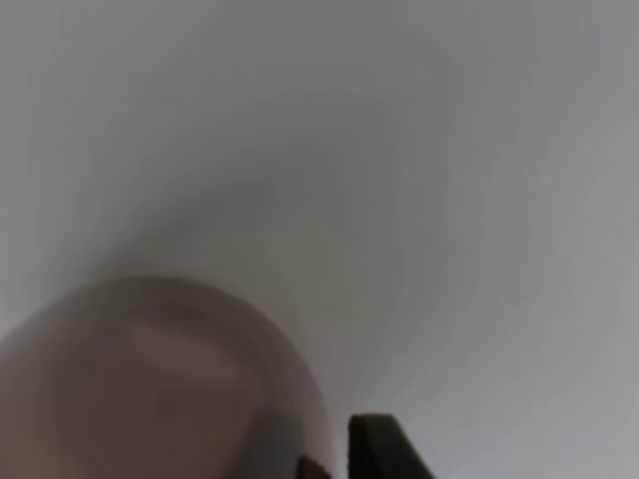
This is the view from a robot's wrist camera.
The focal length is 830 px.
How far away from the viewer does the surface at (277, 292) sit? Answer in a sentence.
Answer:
The depth of the surface at (277, 292) is 6.4in.
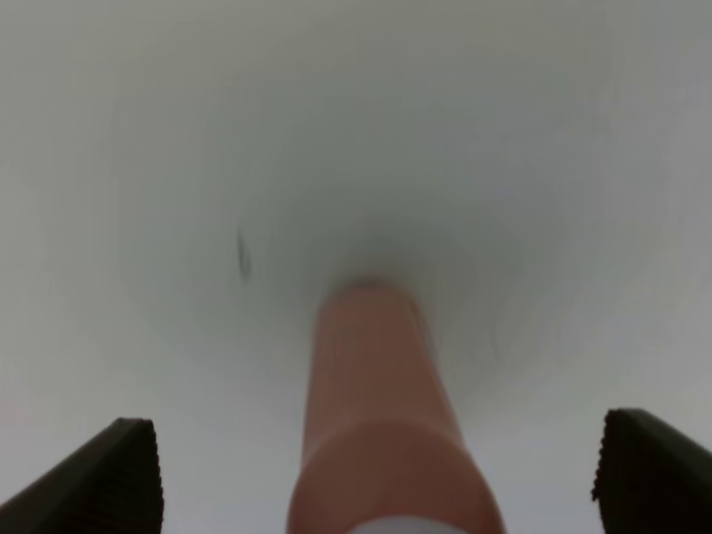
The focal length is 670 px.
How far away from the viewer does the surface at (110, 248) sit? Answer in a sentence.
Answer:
The depth of the surface at (110, 248) is 7.0in.
